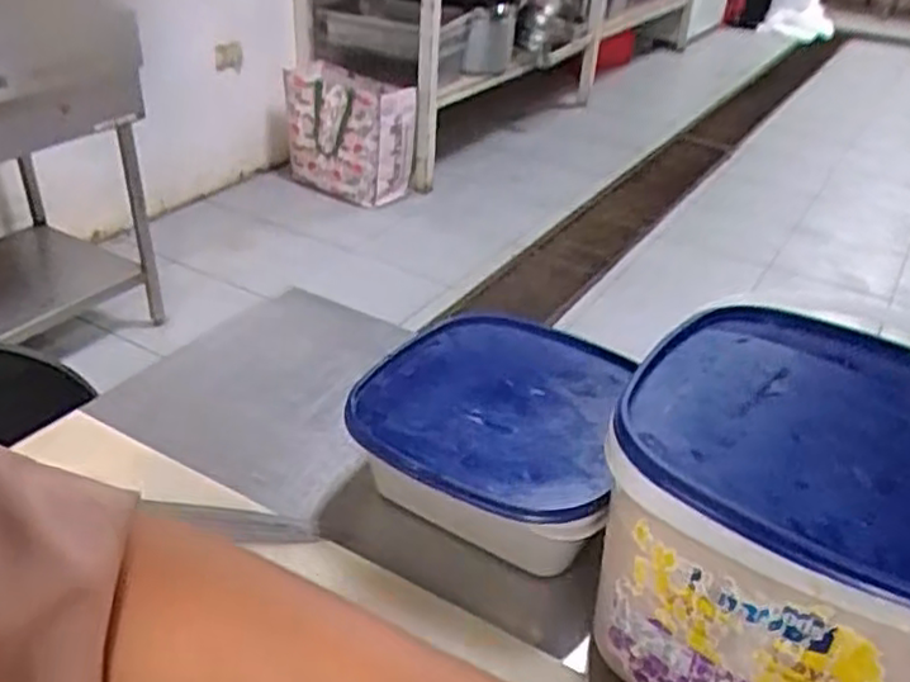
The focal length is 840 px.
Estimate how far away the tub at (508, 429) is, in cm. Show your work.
Edges: (350, 390), (609, 493)
True size ≈ 21.7 cm
Size in pixels = sqrt((609 - 350)^2 + (493 - 390)^2) = 279 px
Distance = focal length * true size / size in pixels = 840 * 21.7 / 279 = 65.3 cm
